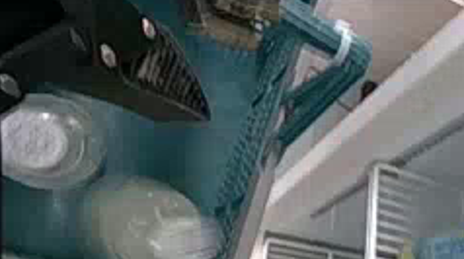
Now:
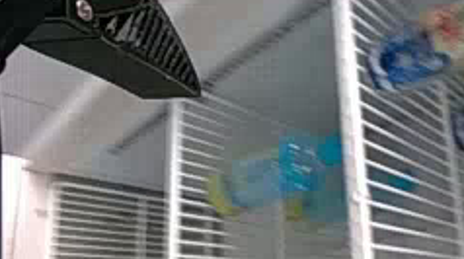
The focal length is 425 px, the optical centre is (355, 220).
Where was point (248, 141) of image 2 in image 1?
[435, 211]
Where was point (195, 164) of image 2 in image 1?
[389, 235]
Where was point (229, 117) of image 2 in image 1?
[418, 190]
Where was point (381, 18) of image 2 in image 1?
out of view
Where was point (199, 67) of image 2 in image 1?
[397, 149]
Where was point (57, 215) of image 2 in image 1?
out of view
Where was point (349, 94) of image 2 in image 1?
out of view
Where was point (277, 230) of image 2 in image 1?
out of view
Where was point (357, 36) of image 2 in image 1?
out of view
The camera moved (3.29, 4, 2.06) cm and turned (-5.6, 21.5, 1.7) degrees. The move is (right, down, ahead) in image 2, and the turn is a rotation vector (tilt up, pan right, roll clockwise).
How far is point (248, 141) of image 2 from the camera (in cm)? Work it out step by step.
In image 1: (435, 211)
Lens distortion: small
With the camera's turn undone = (435, 211) rotated by (5.6, -21.5, -1.7) degrees = (273, 169)
Parallax in y = 169 − 141 = 28 px
Pixels from centre = 169 − 220 = -51 px
Depth = (focal length × move down − pixels from centre × move ahead) ÷ parallax = (425 × 4 − (-51) × 2.06) ÷ 28 = (1700 − (-105.06)) ÷ 28 = 1805.06 ÷ 28 = 64.5 cm
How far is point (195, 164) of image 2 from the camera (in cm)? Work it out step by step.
In image 1: (389, 235)
Lens distortion: small
With the camera's turn undone = (389, 235) rotated by (5.6, -21.5, -1.7) degrees = (225, 194)
Parallax in x = 225 − 195 = 30 px
Pixels from centre = 225 − 355 = -130 px
Depth = (focal length × move right − pixels from centre × move ahead) ÷ parallax = (425 × 3.29 − (-130) × 2.06) ÷ 30 = (1398.25 − (-267.8)) ÷ 30 = 1666.05 ÷ 30 = 55.5 cm
